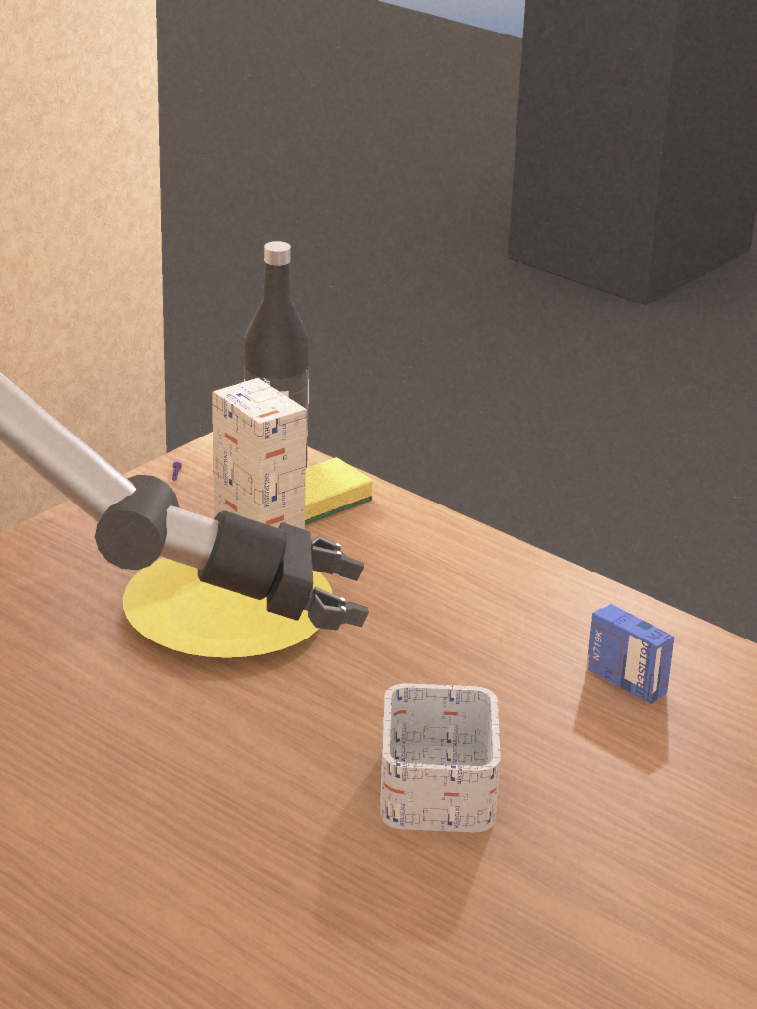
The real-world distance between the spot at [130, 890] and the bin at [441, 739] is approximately 0.36 m.
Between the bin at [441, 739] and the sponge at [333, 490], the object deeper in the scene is the sponge.
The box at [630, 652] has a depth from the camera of 2.02 m.
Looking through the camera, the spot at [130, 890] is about 1.75 m away.
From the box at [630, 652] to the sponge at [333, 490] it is 0.47 m.
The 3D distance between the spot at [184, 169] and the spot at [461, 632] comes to 4.06 m.
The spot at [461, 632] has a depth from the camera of 2.13 m.
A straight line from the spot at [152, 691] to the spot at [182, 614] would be 0.14 m long.
